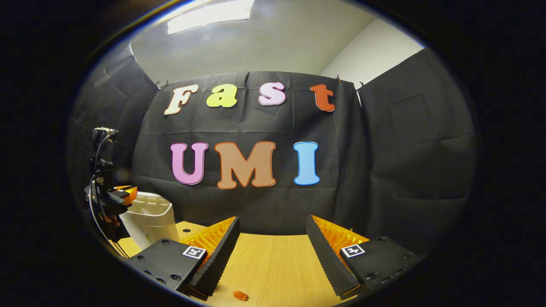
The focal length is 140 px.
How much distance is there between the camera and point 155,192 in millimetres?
742

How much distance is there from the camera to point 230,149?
0.822 m

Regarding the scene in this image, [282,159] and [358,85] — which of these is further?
[358,85]

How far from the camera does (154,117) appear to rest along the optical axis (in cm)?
80.2

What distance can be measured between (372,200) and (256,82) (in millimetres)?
1291

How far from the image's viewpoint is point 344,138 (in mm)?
819

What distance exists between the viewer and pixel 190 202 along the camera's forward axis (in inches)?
31.86

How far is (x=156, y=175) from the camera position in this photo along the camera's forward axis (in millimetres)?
746

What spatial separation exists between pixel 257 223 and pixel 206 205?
13.93 inches

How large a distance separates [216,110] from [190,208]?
2.581ft

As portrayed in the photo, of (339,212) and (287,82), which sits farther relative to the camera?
(287,82)

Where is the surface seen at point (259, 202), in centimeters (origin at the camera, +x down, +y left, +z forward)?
(23.7, 5.1, 80.9)

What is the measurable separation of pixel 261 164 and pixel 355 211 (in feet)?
2.365

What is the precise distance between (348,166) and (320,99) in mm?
582

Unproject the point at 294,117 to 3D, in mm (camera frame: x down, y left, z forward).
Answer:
(-363, -169, 841)

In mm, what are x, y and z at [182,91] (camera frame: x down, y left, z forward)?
(-703, 704, 825)

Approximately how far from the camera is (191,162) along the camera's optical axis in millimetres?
809

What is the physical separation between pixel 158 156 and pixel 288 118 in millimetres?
950

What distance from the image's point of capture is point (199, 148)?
0.815 meters

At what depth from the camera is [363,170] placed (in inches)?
31.18

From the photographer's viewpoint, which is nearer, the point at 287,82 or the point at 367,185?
the point at 367,185
